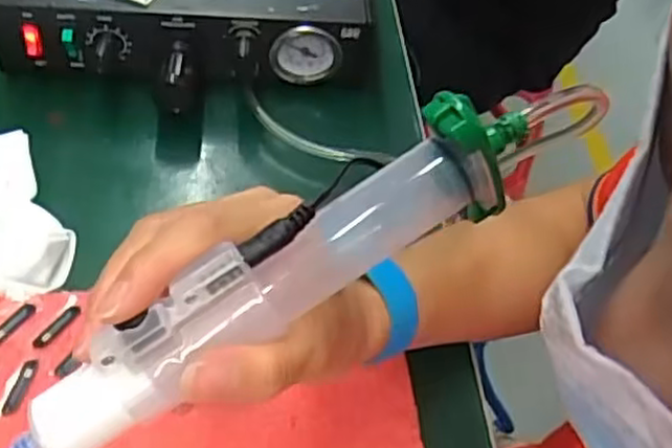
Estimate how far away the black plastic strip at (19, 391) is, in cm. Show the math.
Edges: (34, 359), (6, 416)
Physical size ≈ 2.9 cm
Apparent size = √((34 − 6)² + (416 − 359)²) = 64 px
Focal length ≈ 750 px
Distance from the camera = focal length × physical size ÷ apparent size = 750 × 2.9 ÷ 64 = 34.0 cm
